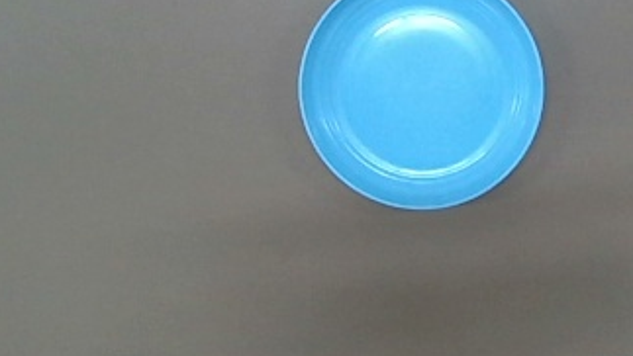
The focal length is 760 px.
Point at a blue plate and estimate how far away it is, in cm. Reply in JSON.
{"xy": [422, 90], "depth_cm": 62.9}
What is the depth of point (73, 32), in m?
0.641
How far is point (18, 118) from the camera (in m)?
0.650
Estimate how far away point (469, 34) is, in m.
0.623
